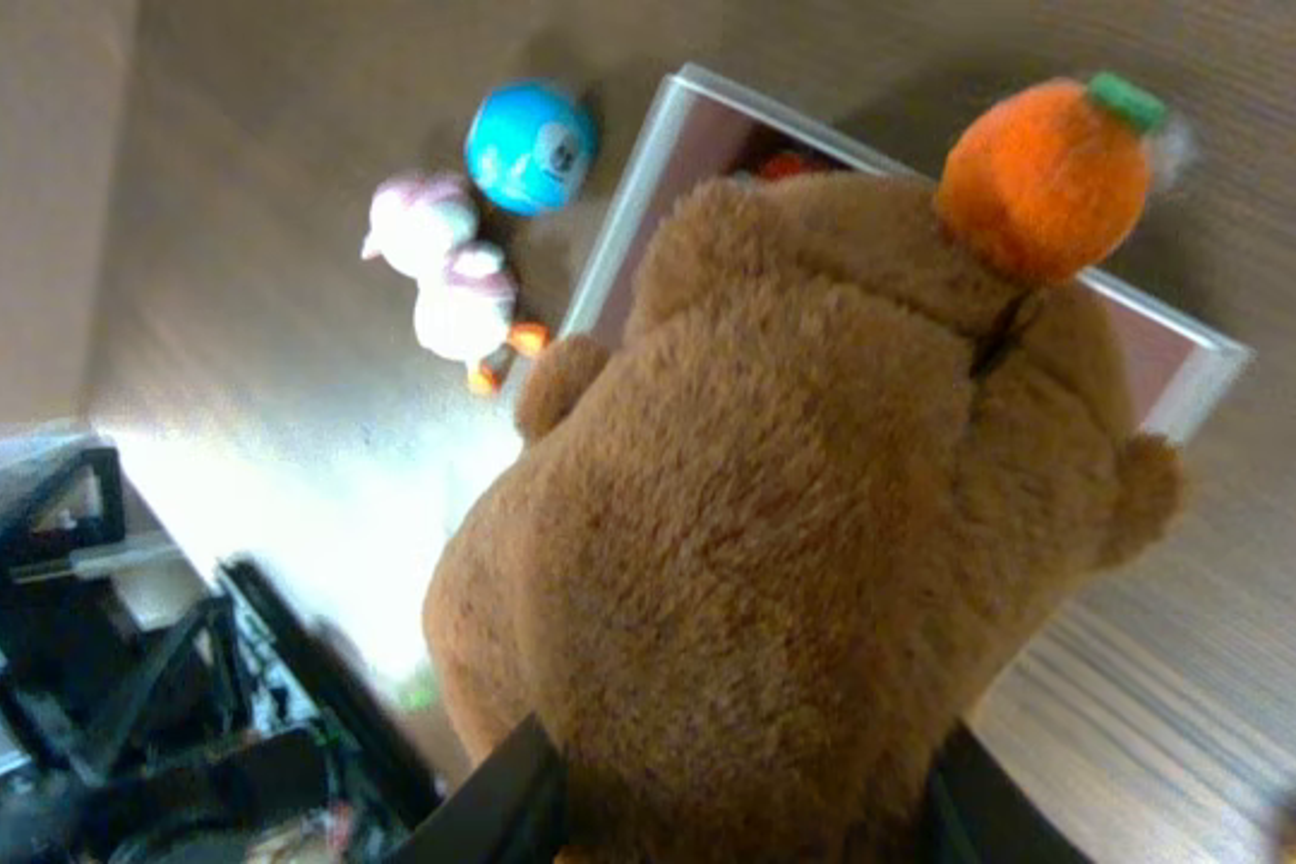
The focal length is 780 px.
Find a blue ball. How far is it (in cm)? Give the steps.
Position in the image: (534, 128)
Endpoints: (501, 204), (558, 90)
Size in pixels = sqrt((558 - 501)^2 + (204 - 90)^2) = 127 px
Real size ≈ 6.2 cm
Depth = focal length * real size / size in pixels = 780 * 6.2 / 127 = 38.1 cm
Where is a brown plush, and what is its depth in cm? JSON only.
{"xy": [814, 495], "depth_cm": 7.6}
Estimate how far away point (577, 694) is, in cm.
7.6
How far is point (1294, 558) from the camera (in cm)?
25.3
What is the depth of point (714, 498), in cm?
7.7
